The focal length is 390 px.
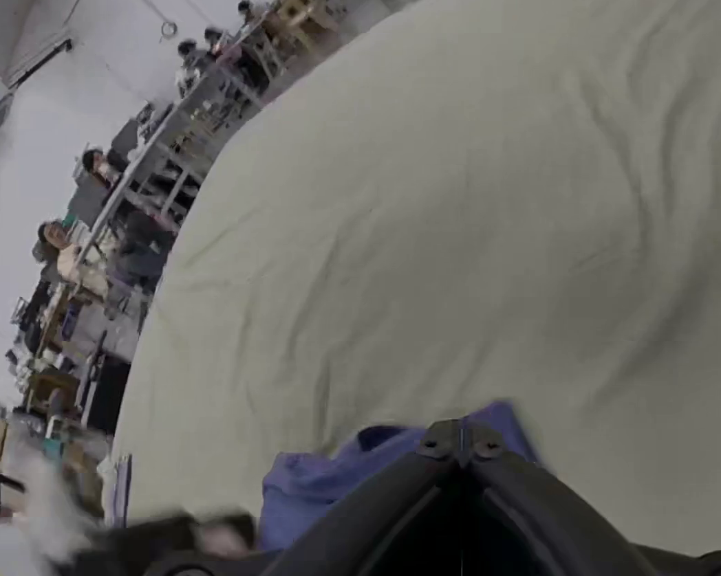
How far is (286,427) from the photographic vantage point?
44.0 cm

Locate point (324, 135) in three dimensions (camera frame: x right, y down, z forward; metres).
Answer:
(-0.087, -0.322, 0.801)

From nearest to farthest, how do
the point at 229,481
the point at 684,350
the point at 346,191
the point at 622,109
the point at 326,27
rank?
the point at 684,350 → the point at 622,109 → the point at 229,481 → the point at 346,191 → the point at 326,27

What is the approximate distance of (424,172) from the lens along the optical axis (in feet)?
1.599

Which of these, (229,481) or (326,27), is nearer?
(229,481)

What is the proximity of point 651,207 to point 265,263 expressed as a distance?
22.72 inches

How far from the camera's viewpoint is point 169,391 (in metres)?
0.732

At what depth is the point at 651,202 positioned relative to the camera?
255mm

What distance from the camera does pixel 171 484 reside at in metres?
0.586

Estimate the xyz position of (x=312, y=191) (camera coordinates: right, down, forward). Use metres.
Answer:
(-0.088, -0.168, 0.683)

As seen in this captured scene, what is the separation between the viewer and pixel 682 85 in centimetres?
26.9

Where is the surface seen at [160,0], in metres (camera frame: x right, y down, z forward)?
(-4.140, -5.077, 5.522)

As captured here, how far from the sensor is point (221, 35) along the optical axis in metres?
5.164

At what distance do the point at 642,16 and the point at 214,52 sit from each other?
16.839 ft

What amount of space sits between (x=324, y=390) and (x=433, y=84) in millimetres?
520

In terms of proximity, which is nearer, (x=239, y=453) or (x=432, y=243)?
(x=432, y=243)

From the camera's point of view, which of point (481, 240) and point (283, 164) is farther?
point (283, 164)

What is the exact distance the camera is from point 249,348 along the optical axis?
57.3 cm

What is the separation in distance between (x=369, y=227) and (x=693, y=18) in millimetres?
529

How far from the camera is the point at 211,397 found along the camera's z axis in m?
0.595

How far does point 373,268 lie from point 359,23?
4205 millimetres

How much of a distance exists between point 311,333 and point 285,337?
5.5 cm

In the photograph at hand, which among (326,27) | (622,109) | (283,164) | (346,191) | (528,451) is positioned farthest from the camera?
(326,27)
